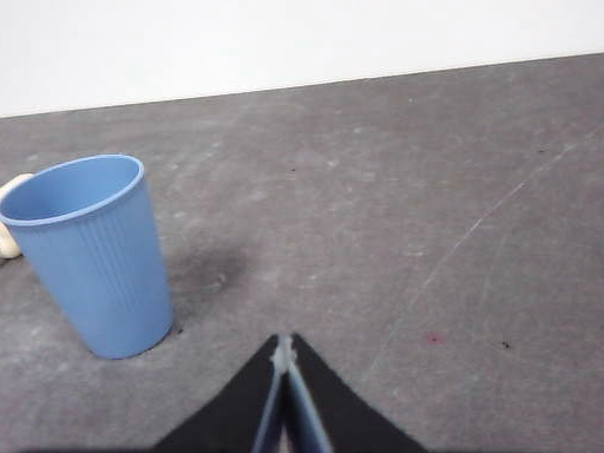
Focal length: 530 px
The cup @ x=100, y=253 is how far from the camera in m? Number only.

0.273

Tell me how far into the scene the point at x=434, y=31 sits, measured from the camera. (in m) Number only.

0.706

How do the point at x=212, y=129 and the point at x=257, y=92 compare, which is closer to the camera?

point at x=212, y=129

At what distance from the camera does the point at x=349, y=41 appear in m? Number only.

0.730

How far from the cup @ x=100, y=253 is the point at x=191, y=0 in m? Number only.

0.562

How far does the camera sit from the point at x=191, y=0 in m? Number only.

0.732

